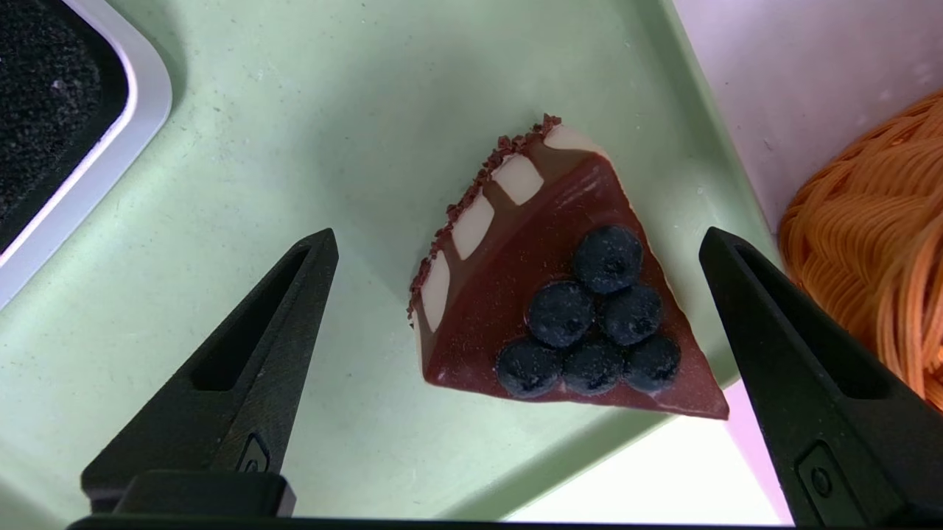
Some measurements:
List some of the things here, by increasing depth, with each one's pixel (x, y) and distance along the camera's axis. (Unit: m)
- chocolate cake slice: [544, 283]; 0.110 m
- orange wicker basket: [863, 236]; 0.112 m
- white container: [147, 106]; 0.113 m
- green tray: [289, 120]; 0.131 m

